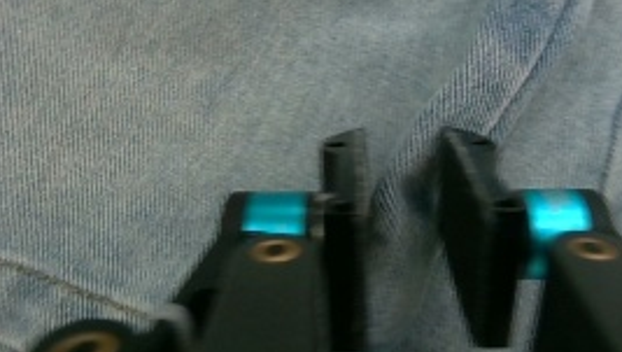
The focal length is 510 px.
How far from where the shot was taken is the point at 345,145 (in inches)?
4.07

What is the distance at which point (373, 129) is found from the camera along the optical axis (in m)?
0.126

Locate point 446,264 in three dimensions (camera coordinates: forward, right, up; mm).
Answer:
(109, 30, -20)

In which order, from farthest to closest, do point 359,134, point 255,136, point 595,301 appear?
point 255,136 → point 359,134 → point 595,301

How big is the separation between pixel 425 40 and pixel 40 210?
0.344 feet

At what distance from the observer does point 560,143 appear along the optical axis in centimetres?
11.8

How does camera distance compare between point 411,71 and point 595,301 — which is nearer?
point 595,301

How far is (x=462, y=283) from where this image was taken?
91mm

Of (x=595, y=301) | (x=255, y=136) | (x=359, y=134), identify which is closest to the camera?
(x=595, y=301)

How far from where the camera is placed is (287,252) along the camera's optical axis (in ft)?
0.244

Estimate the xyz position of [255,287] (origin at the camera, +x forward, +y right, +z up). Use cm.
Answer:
(6.5, -0.7, -1.4)

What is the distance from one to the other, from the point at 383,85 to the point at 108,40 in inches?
2.90

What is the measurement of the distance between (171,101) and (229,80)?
0.052ft

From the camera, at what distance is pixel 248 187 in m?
0.124

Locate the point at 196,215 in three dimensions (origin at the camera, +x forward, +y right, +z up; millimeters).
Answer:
(122, -27, -9)

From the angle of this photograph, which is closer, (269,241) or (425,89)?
(269,241)

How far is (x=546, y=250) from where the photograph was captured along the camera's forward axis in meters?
0.077

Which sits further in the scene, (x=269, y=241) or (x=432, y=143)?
(x=432, y=143)

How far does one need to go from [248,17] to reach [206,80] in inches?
0.91

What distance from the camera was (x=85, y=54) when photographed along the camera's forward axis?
5.47 inches

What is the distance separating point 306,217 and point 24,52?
0.312ft

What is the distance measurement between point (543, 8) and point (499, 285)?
79 mm

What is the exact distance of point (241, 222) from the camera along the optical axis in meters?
0.087
